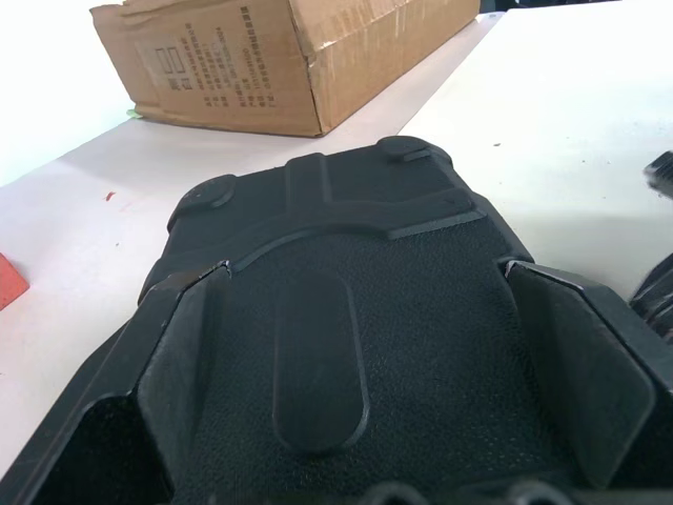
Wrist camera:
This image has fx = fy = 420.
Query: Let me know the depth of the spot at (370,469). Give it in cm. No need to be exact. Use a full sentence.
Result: The picture puts the spot at (370,469) at a depth of 8 centimeters.
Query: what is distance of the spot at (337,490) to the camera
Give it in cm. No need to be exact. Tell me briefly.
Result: The spot at (337,490) is at a depth of 7 centimeters.
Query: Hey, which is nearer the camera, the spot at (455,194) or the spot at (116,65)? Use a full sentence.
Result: Out of the spot at (455,194) and the spot at (116,65), closest to the camera is the spot at (455,194).
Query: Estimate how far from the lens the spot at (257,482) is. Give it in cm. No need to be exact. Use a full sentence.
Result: From the viewpoint of this photo, the spot at (257,482) is 8 centimeters away.
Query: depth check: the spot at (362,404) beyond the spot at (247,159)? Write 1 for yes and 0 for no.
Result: 0
